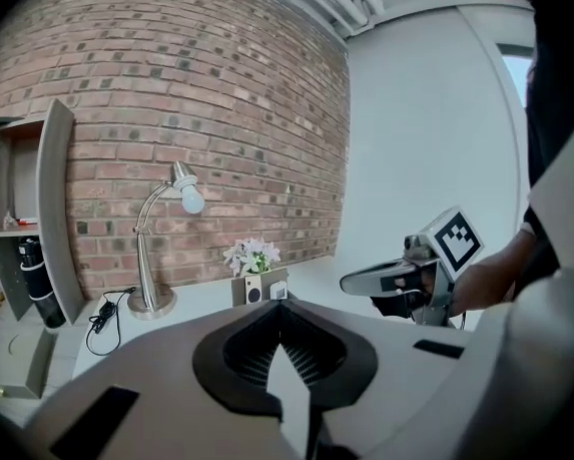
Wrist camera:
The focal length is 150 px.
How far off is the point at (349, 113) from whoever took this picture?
Somewhere near 36.5 inches.

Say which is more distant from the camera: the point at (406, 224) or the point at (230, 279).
Farther: the point at (406, 224)

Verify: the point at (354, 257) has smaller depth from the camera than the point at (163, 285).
no

